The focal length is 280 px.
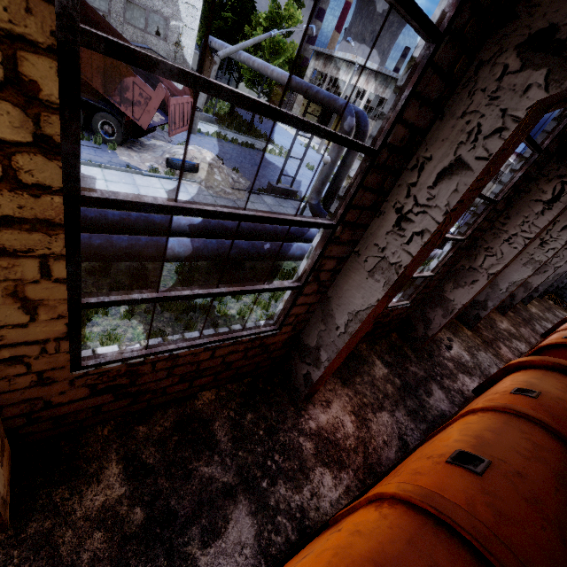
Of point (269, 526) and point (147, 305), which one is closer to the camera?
point (269, 526)

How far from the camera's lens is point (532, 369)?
675cm

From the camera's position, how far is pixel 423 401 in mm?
7062

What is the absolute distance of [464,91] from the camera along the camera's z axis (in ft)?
10.1

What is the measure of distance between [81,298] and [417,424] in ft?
22.8

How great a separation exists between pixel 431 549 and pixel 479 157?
3824mm

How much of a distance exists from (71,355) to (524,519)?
16.5ft

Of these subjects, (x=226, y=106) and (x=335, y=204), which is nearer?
(x=335, y=204)

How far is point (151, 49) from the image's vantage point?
1820 cm

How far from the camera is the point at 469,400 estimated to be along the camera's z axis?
7566mm

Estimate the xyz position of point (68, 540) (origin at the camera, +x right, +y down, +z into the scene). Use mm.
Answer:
(-2349, 2814, 3100)

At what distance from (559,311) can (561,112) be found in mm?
20256

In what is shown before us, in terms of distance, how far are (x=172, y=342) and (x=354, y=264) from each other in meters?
2.85

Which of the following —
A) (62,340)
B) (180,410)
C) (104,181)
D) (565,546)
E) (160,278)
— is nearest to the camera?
(62,340)

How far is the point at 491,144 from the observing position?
2.92m

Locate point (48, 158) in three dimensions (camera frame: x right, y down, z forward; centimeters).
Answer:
(-146, -78, 176)

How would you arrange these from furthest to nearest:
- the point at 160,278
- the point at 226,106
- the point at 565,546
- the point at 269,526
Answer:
the point at 226,106 > the point at 160,278 > the point at 269,526 > the point at 565,546

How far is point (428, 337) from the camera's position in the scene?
8.07m

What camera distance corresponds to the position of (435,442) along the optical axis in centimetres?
457

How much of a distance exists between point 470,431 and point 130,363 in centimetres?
501

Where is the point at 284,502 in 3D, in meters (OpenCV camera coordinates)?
(0.02, 3.28, 4.23)

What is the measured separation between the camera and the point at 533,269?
956 cm

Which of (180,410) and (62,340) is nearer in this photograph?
(62,340)
